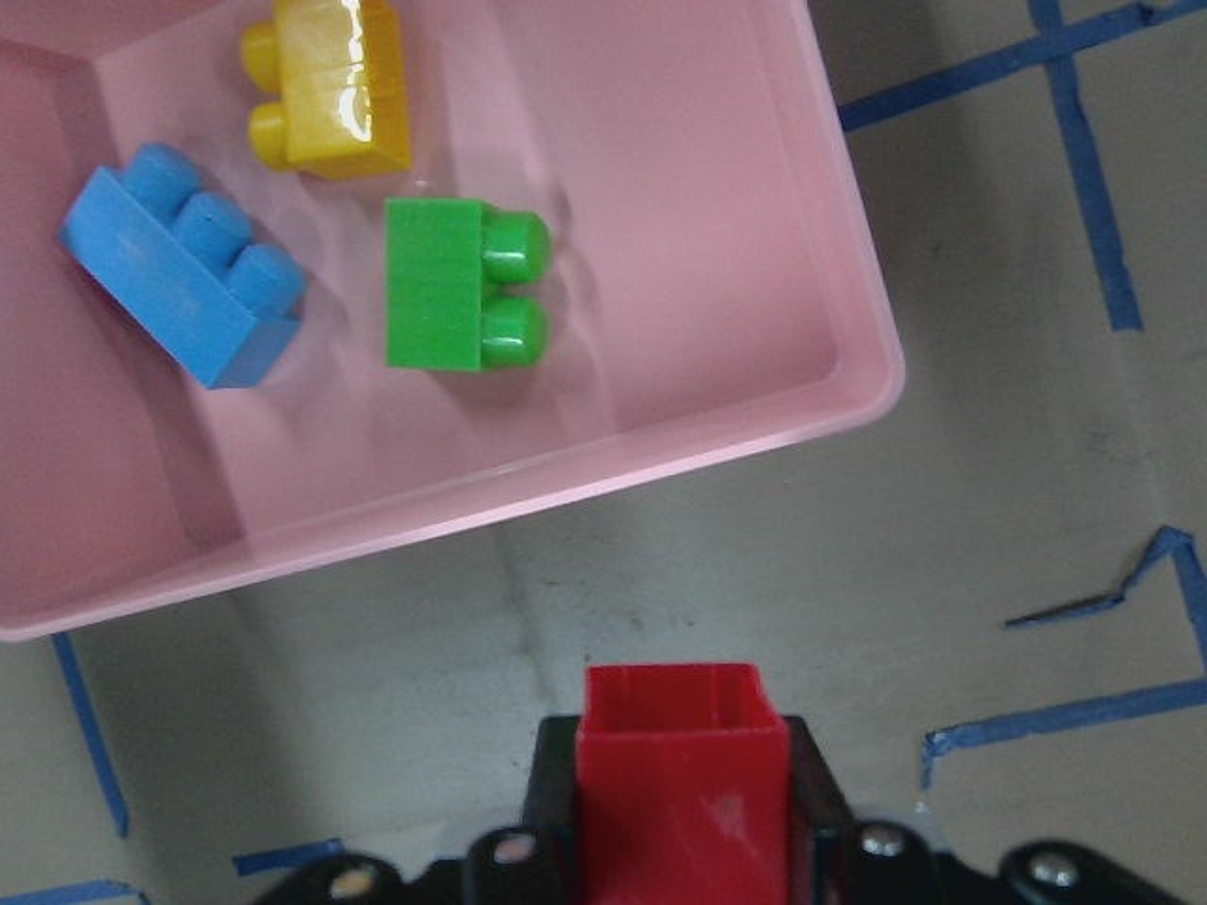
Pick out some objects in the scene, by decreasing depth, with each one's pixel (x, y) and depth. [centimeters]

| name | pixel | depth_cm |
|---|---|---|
| blue toy block | [181, 259] | 34.7 |
| pink plastic bin | [713, 291] | 33.8 |
| yellow toy block | [336, 68] | 32.9 |
| green toy block | [447, 261] | 32.5 |

